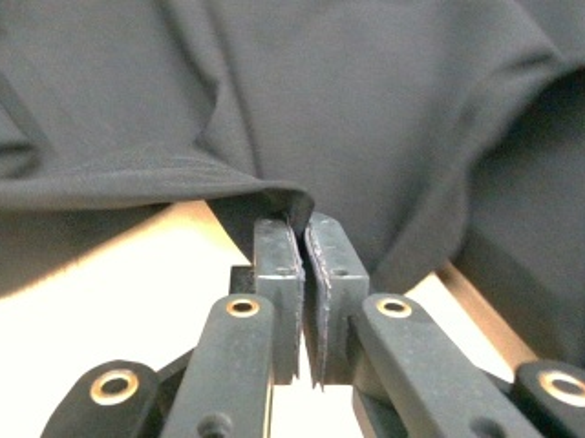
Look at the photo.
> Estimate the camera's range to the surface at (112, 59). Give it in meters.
0.163 m.
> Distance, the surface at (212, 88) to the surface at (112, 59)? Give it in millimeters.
48 mm.
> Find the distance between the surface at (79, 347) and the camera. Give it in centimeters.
12.1 cm.
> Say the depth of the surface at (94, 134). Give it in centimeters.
15.2 cm.
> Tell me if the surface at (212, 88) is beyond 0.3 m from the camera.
No.
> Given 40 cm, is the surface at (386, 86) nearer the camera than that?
Yes.
